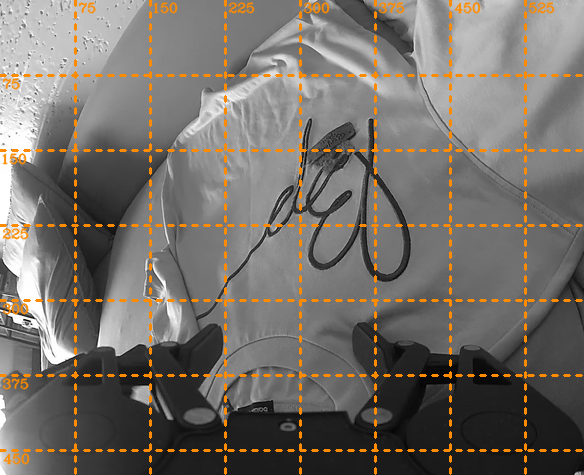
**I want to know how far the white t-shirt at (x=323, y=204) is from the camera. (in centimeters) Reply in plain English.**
The camera is separated from the white t-shirt at (x=323, y=204) by 19.9 cm.

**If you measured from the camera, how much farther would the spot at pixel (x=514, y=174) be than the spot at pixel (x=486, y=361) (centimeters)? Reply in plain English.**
The range offset of the spot at pixel (x=514, y=174) beyond the spot at pixel (x=486, y=361) is 4.7 cm.

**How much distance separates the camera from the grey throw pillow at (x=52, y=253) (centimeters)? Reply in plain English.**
The distance from the camera to the grey throw pillow at (x=52, y=253) comes out to 60.2 cm.

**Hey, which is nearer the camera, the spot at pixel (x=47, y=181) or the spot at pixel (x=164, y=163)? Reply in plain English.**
Of the two, the spot at pixel (x=47, y=181) and the spot at pixel (x=164, y=163), the one nearest the camera is the spot at pixel (x=164, y=163).

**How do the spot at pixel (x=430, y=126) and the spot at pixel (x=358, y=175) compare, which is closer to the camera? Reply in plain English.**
Of the two, the spot at pixel (x=430, y=126) and the spot at pixel (x=358, y=175), the one nearest the camera is the spot at pixel (x=430, y=126).

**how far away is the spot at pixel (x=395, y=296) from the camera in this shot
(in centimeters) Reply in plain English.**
The image puts the spot at pixel (x=395, y=296) at a depth of 13.7 cm.

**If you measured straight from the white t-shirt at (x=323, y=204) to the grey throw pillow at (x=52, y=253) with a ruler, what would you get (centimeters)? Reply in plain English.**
As the crow flies, the white t-shirt at (x=323, y=204) to the grey throw pillow at (x=52, y=253) is 75.7 cm.

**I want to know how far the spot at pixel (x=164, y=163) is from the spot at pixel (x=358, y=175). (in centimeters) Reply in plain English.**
The real-world distance between the spot at pixel (x=164, y=163) and the spot at pixel (x=358, y=175) is approximately 49.0 cm.

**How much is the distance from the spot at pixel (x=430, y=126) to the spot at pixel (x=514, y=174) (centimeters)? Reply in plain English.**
The actual distance between the spot at pixel (x=430, y=126) and the spot at pixel (x=514, y=174) is close to 6.4 cm.

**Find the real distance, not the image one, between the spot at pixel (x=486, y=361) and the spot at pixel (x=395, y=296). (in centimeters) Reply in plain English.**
The 3D distance between the spot at pixel (x=486, y=361) and the spot at pixel (x=395, y=296) comes to 6.8 cm.

